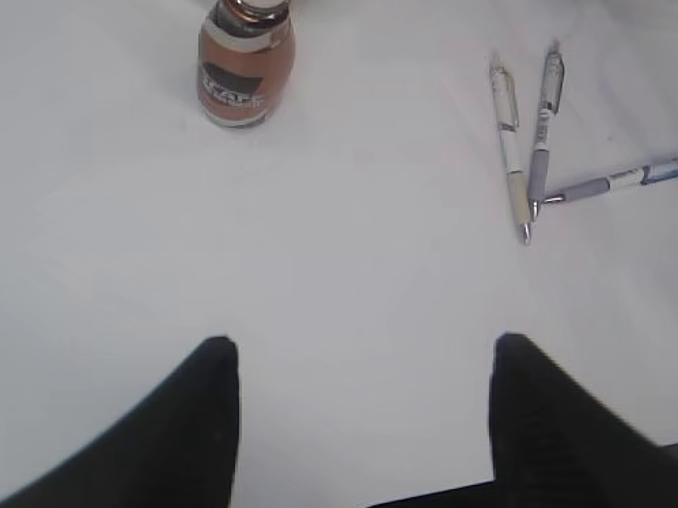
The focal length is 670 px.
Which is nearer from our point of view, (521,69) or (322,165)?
(322,165)

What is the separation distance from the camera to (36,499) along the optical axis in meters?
0.07

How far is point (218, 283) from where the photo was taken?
44.4 centimetres

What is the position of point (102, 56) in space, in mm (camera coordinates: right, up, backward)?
(-159, 133, -448)

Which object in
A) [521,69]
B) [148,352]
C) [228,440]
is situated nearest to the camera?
[228,440]

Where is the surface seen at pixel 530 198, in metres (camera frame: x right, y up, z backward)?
(0.143, 0.041, -0.495)

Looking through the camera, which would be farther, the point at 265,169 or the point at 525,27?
the point at 525,27

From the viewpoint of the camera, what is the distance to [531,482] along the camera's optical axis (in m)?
0.10

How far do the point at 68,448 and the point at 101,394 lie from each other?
0.03 m

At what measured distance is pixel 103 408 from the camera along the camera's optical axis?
16.50 inches

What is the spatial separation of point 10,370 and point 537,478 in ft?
1.27

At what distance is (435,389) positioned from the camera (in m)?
0.47

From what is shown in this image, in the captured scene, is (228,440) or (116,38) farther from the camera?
(116,38)

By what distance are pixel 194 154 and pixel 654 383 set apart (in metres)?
0.37

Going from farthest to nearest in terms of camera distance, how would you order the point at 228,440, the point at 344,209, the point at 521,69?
1. the point at 521,69
2. the point at 344,209
3. the point at 228,440

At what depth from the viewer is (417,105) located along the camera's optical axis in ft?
1.62

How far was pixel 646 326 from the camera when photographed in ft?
1.66

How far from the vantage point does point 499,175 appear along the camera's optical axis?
49.8 centimetres

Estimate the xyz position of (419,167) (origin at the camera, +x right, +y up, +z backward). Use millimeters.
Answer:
(59, 63, -485)

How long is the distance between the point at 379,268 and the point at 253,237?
0.296 ft

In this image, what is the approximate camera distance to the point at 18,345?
41.4 centimetres

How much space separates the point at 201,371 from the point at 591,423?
5.6 cm

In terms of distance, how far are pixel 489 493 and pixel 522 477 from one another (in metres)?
0.39
